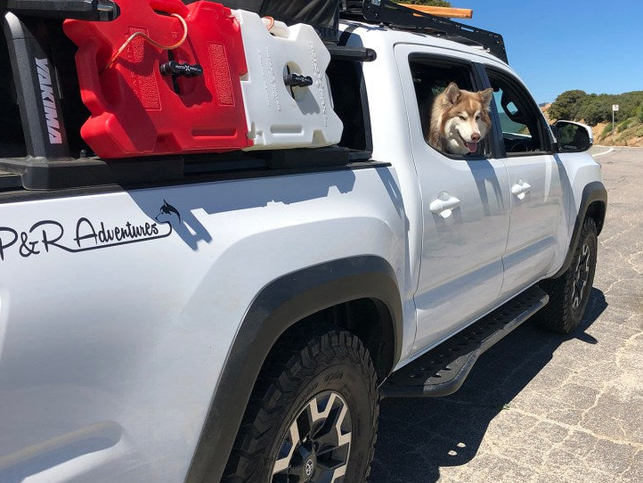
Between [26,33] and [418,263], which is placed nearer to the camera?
[26,33]

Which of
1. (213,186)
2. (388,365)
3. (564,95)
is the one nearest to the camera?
(213,186)

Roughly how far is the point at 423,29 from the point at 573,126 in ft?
5.85

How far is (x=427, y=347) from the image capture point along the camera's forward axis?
125 inches

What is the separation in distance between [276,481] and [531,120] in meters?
3.40

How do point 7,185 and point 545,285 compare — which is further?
point 545,285

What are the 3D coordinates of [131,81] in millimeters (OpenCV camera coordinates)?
(-494, -418, 1638)

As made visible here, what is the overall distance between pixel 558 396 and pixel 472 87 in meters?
2.09

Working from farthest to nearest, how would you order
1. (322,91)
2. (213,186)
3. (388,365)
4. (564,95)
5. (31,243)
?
(564,95)
(388,365)
(322,91)
(213,186)
(31,243)

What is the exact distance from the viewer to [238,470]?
1.99 meters

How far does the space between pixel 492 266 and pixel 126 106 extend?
247cm

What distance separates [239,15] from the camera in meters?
1.93

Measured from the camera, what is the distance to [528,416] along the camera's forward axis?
12.6 ft

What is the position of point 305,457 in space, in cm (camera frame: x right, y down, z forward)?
(-6, 76, 229)

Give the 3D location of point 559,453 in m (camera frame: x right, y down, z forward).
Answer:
(1.30, 1.15, 3.44)

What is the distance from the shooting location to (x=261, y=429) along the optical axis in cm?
203

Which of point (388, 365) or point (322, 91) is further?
point (388, 365)

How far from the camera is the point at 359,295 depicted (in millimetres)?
2337

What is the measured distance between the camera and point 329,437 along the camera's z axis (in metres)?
2.38

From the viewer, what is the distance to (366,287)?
93.1 inches

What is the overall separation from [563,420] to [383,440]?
1139mm

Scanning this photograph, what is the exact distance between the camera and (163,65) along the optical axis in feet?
5.55

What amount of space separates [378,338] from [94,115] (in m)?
1.53
